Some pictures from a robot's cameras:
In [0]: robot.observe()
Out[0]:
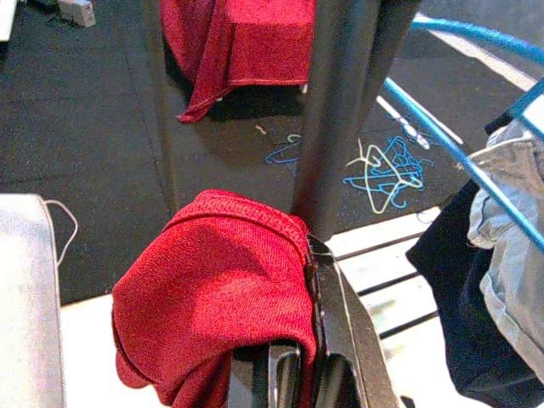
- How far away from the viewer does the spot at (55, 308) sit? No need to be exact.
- 505 millimeters
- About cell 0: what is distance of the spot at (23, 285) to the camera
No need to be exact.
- 492 millimeters
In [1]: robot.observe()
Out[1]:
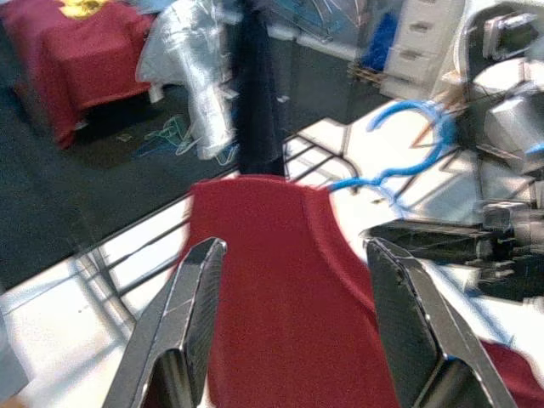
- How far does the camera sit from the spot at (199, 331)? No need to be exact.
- 74 millimeters
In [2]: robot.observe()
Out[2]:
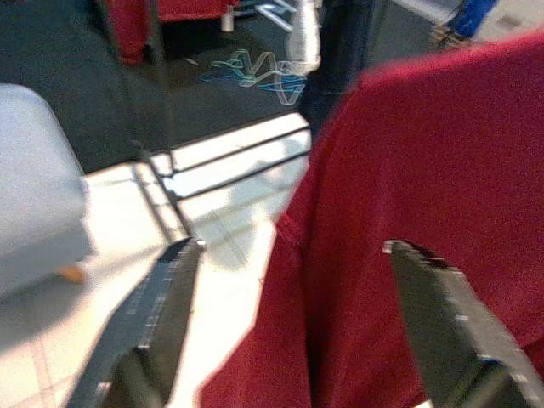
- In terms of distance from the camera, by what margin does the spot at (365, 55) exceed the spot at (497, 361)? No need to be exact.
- 728 millimeters
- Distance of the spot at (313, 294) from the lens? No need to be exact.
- 152 millimeters
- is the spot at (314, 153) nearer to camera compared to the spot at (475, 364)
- no
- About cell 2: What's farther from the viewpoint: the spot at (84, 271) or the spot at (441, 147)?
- the spot at (84, 271)
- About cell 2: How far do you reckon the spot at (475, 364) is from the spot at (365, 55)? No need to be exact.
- 835 millimeters
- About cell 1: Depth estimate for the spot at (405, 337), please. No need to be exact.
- 78 millimeters
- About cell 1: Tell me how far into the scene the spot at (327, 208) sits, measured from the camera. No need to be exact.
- 250 millimeters
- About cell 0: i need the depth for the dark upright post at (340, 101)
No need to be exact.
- 92 millimeters
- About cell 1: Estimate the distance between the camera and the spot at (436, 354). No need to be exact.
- 66 millimeters
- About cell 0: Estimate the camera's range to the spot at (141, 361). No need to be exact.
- 93 millimeters
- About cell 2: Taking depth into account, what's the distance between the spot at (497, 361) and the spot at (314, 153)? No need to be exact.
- 75 millimeters
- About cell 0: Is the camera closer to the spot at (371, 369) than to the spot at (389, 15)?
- yes
